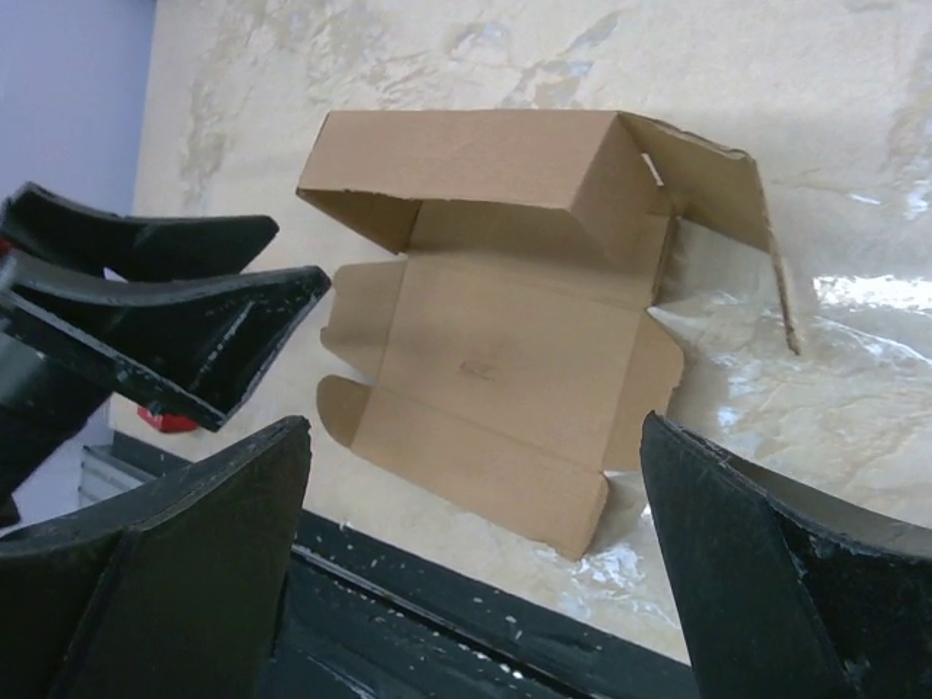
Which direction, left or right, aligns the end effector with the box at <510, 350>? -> right
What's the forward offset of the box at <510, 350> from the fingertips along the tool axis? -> 14.2 cm
